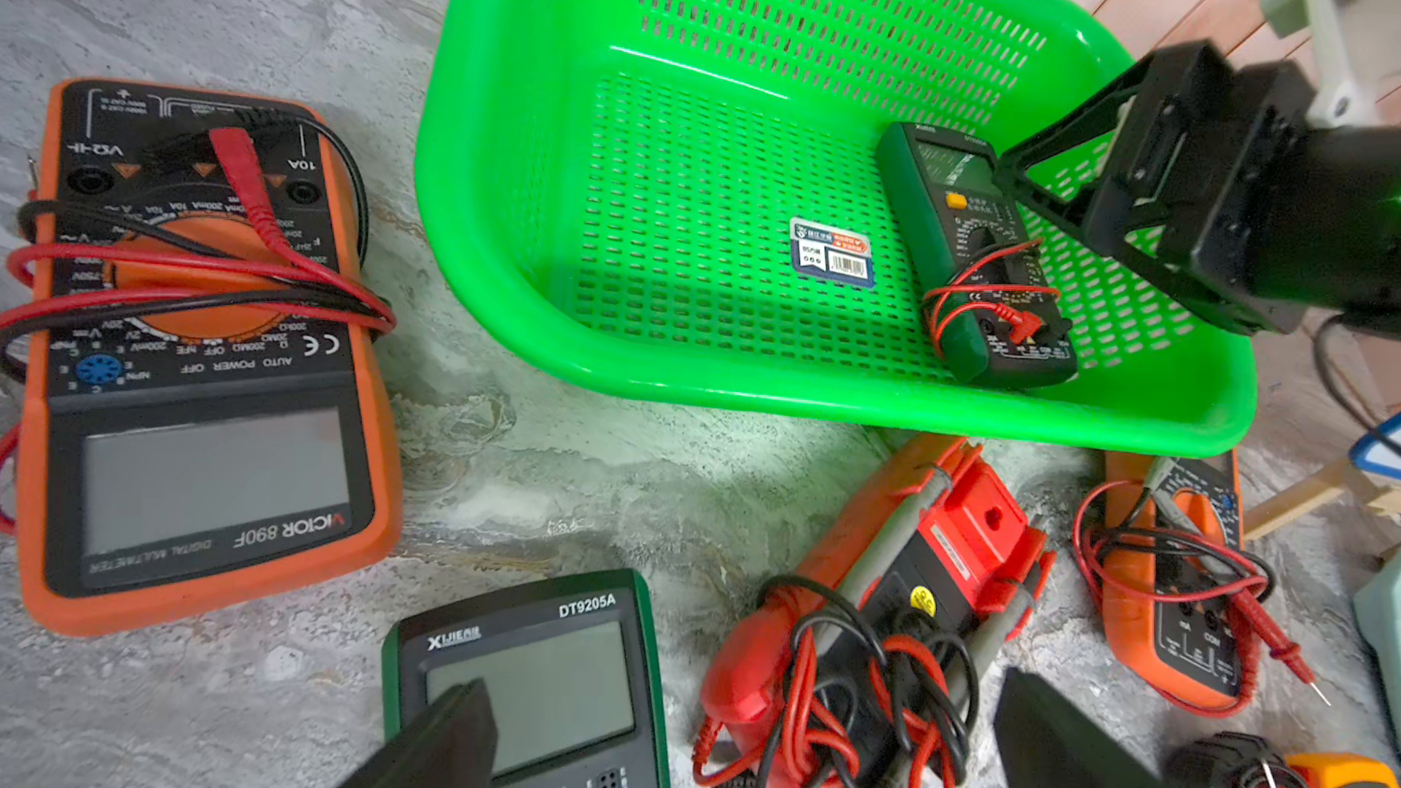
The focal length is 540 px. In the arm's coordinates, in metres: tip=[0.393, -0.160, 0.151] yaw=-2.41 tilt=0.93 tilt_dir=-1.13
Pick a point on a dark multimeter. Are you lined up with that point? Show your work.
Dark multimeter: at (558, 640)
Spot straight below the gripper: (634, 670)
Offset right in the image: about -0.027 m
Offset up in the image: about 0.009 m
Image right, in the arm's axes = (cos(yaw), sin(yaw)) = (cos(-2.41), sin(-2.41)) = (-0.744, -0.668)
Image up, in the arm's axes = (-sin(yaw), cos(yaw)) = (0.668, -0.744)
Move = offset right * image right + offset up * image up = -0.027 * (-0.744, -0.668) + 0.009 * (0.668, -0.744) = (0.026, 0.011) m
Goal = tip + move = (0.393, -0.160) + (0.026, 0.011) = (0.419, -0.149) m
Distance to move = sqrt(0.026^2 + 0.011^2) = 0.028 m
Lined up (within 0.02 m)? 0.028 >= 0.02, so no
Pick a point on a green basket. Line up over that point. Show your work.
Green basket: at (686, 56)
Spot straight below the gripper: (634, 670)
Offset right in the image: about 0.007 m
Offset up in the image: about 0.303 m
Image right, in the arm's axes = (cos(yaw), sin(yaw)) = (cos(-2.41), sin(-2.41)) = (-0.744, -0.668)
Image up, in the arm's axes = (-sin(yaw), cos(yaw)) = (0.668, -0.744)
Move = offset right * image right + offset up * image up = 0.007 * (-0.744, -0.668) + 0.303 * (0.668, -0.744) = (0.197, -0.230) m
Goal = tip + move = (0.393, -0.160) + (0.197, -0.230) = (0.590, -0.390) m
Distance to move = sqrt(0.197^2 + (-0.230)^2) = 0.303 m
Lined up already (within 0.02 m)? 0.303 >= 0.02, so no
